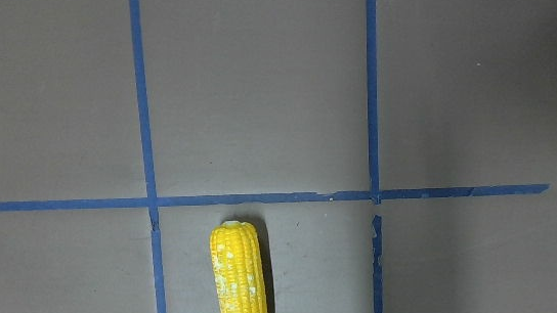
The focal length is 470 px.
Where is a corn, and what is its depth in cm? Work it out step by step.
Pixel: (234, 241)
Opposite edges: (220, 309), (265, 301)
Apparent size = √((265 - 220)² + (309 - 301)²) = 46 px
Real size ≈ 4.5 cm
Distance = focal length × real size / apparent size = 470 × 4.5 / 46 = 46.0 cm
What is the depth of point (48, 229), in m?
0.516
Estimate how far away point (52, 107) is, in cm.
49.6
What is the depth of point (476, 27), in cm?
48.4
